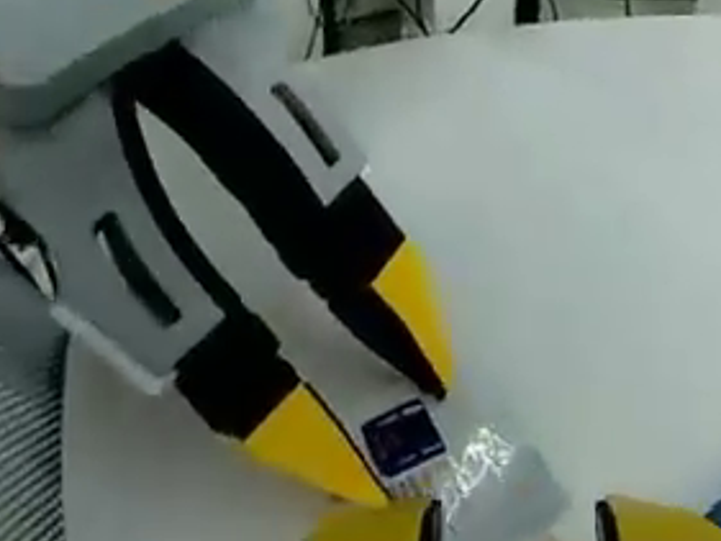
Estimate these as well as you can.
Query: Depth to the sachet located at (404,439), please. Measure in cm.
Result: Estimated at 16.1 centimetres.
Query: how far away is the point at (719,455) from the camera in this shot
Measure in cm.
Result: 13.3 centimetres or so.
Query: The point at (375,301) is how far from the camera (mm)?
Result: 152 millimetres from the camera.
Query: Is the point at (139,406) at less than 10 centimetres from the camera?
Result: no
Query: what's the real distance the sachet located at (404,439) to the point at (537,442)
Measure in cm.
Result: I'd say 4.1 centimetres.
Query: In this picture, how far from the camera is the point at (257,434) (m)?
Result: It's roughly 0.120 metres from the lens.
